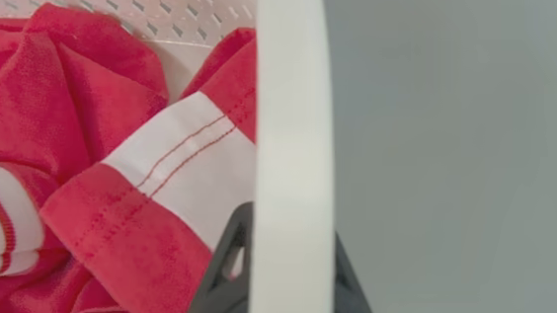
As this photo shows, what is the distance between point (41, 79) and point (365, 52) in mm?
132

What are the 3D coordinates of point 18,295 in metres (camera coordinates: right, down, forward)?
(-0.075, 0.040, 0.140)

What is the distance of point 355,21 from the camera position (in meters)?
0.215

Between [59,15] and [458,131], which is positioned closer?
[59,15]

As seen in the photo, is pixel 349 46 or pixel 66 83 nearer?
pixel 66 83

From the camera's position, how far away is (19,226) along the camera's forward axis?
5.17 inches

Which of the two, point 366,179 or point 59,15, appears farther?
point 366,179

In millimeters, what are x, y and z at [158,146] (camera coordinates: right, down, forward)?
(-31, -2, 125)

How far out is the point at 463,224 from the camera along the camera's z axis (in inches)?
8.18

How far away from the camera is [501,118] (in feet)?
0.678

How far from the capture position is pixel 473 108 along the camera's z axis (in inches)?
8.18

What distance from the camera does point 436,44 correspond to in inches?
8.27

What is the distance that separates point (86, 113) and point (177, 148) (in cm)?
5.0

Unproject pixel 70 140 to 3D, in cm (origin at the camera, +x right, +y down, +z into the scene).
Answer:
(-6.3, -0.5, 14.8)

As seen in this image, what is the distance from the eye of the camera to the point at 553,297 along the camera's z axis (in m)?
0.205

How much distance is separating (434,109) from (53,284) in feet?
0.523

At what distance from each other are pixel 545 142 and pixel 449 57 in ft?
0.175

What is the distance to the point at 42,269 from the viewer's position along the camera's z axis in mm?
139

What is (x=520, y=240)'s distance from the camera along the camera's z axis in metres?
0.206

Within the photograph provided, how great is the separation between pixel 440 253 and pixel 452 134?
51mm
